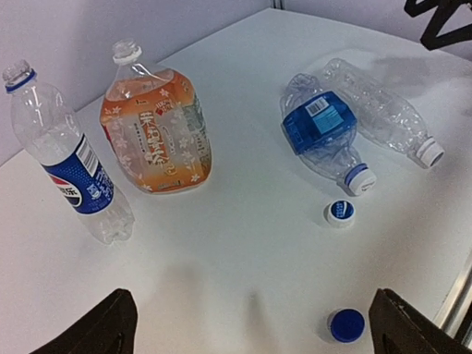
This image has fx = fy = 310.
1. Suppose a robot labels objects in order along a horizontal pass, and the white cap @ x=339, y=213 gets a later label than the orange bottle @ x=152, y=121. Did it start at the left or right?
Left.
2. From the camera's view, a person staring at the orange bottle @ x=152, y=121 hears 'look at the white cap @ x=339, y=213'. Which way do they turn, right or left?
Right.
